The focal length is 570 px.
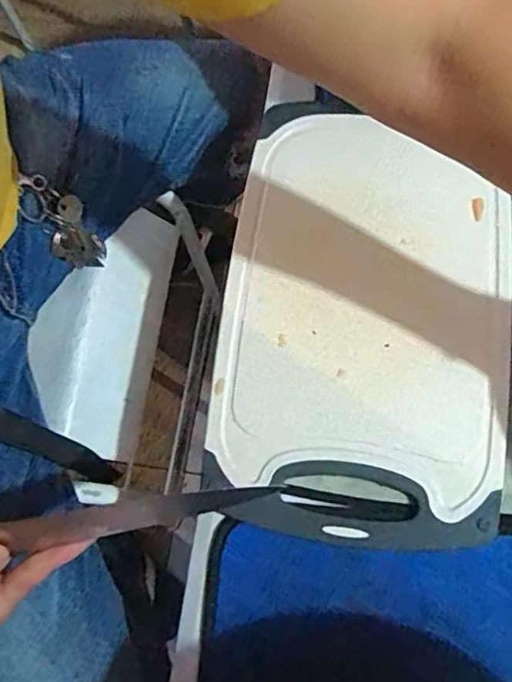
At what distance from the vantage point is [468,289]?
46.8 cm

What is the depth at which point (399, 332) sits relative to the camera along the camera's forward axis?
0.46 metres

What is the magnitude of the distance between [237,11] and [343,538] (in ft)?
1.12

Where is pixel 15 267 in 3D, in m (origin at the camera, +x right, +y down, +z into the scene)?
(-0.196, -0.060, 0.476)

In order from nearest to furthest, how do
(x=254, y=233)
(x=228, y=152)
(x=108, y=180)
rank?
(x=254, y=233)
(x=108, y=180)
(x=228, y=152)

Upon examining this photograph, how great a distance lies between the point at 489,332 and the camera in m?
0.46

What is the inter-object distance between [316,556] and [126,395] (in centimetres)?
27.0

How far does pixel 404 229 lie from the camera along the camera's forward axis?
48.9 cm

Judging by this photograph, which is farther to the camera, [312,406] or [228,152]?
[228,152]

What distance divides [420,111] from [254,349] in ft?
0.78

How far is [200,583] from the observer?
420mm

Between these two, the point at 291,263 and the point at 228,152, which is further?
the point at 228,152

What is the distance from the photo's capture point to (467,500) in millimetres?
420

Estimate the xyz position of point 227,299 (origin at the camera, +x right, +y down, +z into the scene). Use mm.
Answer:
(-23, -35, 478)

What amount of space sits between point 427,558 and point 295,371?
0.17 metres

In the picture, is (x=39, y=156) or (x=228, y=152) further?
(x=228, y=152)

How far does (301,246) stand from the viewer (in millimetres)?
489

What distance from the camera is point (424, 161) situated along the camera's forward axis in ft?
1.65

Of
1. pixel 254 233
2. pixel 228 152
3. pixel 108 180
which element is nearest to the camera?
pixel 254 233

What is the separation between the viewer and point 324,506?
1.407 feet

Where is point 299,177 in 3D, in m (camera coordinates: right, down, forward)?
(0.040, -0.148, 0.509)

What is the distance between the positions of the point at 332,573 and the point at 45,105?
461mm

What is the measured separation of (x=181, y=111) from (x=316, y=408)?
33.3 centimetres
